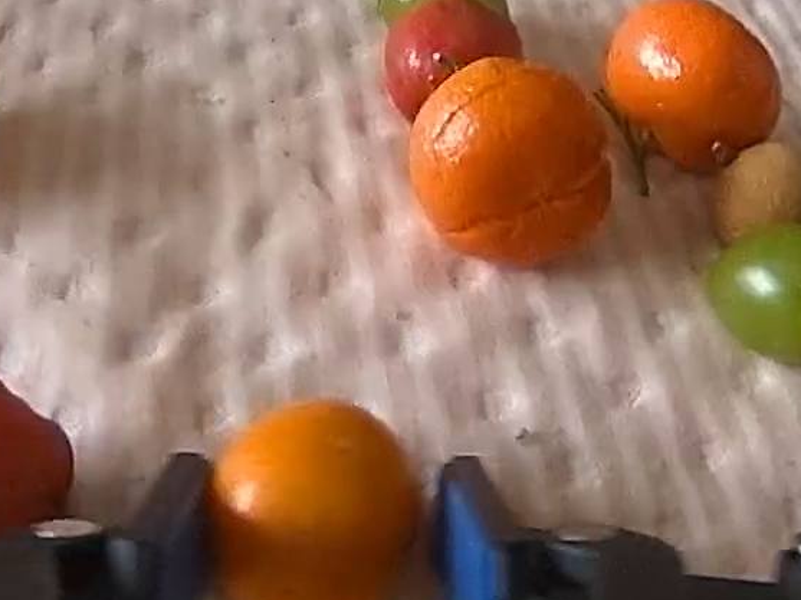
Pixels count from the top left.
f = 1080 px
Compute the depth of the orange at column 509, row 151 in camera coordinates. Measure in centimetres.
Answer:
approx. 19.0 centimetres
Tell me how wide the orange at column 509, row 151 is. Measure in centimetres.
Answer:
approx. 3.7 centimetres
